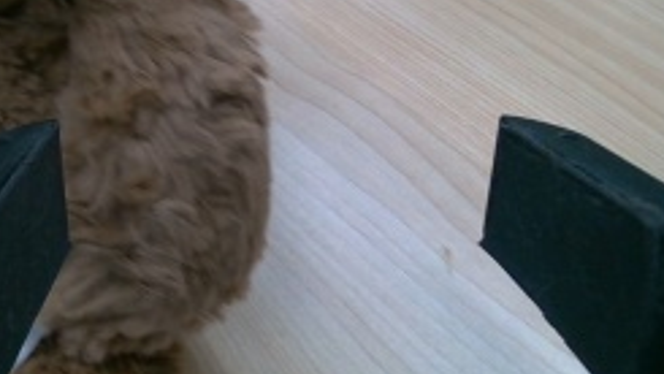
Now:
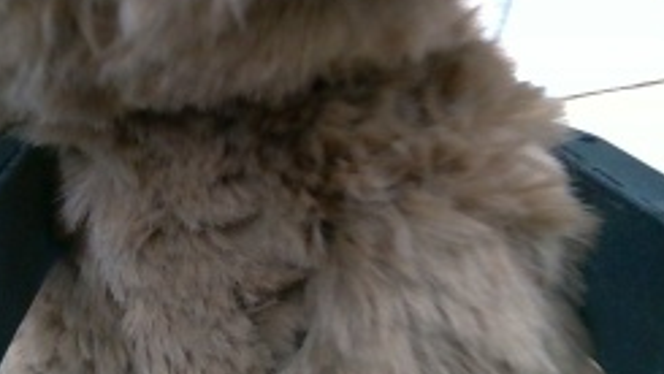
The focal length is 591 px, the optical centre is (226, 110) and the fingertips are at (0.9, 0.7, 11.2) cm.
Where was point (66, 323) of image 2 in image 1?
out of view
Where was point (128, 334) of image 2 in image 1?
out of view
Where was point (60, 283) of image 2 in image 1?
out of view
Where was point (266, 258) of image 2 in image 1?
[36, 24]
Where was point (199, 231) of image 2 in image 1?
out of view
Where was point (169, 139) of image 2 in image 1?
out of view
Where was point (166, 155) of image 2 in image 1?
out of view
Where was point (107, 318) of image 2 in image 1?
out of view
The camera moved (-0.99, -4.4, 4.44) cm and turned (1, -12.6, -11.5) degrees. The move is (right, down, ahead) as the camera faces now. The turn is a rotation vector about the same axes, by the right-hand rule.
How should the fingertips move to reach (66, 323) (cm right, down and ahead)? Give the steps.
Match in image 1: out of view, so can't triangulate
Depth ~ 8.9 cm
Right of the camera = (x - centre x) * depth / focal length = (66 - 226) * 8.9 / 591 = -2.4 cm
Down from the camera = (y - centre y) * depth / focal length = (323 - 110) * 8.9 / 591 = 3.2 cm
From the fingertips = (right, down, depth) - fingertips = (-2.4, 3.2, 8.9) - (0.9, 0.7, 11.2) = (-3.3, 2.5, -2.3) cm
Between the fingers? maybe
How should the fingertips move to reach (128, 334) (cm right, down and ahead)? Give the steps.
Match in image 1: out of view, so can't triangulate
Depth ~ 8.5 cm
Right of the camera = (x - centre x) * depth / focal length = (128 - 226) * 8.5 / 591 = -1.4 cm
Down from the camera = (y - centre y) * depth / focal length = (334 - 110) * 8.5 / 591 = 3.2 cm
From the fingertips = (right, down, depth) - fingertips = (-1.4, 3.2, 8.5) - (0.9, 0.7, 11.2) = (-2.3, 2.5, -2.7) cm
Between the fingers? maybe
